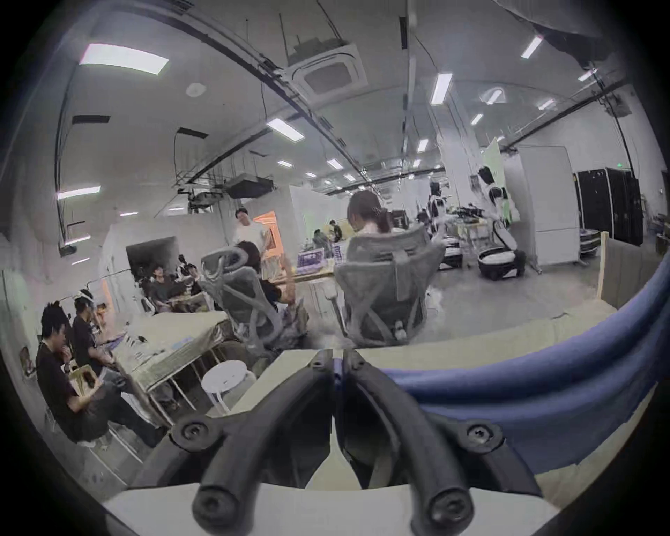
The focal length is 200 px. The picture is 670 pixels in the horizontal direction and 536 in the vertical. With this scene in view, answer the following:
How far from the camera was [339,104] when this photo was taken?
4.938 m

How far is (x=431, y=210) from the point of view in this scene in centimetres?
319.6

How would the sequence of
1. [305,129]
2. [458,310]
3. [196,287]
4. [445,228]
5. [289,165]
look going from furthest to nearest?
[289,165] → [305,129] → [445,228] → [196,287] → [458,310]

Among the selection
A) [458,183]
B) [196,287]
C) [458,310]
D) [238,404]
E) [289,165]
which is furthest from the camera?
[289,165]

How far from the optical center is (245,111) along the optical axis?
399.3cm

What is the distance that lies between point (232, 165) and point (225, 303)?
24.694ft

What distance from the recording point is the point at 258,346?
1267mm

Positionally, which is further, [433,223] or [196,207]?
[196,207]

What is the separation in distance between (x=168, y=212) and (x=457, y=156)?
29.971 ft

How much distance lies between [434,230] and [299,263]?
8.675 ft

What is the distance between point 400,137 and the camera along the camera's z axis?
680.5 cm

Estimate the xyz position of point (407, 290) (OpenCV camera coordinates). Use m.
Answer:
(0.331, 0.103, 0.876)

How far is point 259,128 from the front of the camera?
15.884 ft

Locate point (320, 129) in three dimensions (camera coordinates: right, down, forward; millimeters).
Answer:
(-365, -3450, 4159)

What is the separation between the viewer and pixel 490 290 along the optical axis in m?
1.972

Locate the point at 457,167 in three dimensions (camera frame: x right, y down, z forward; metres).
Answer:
(3.368, -2.785, 4.365)

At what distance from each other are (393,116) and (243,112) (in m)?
5.052

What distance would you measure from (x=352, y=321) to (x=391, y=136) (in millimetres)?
8443

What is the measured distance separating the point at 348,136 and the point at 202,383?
8.660m

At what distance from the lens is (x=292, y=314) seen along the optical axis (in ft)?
4.736

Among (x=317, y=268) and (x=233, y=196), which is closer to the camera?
(x=317, y=268)

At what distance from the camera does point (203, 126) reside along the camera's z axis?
402.6 cm

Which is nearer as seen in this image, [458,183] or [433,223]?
[433,223]
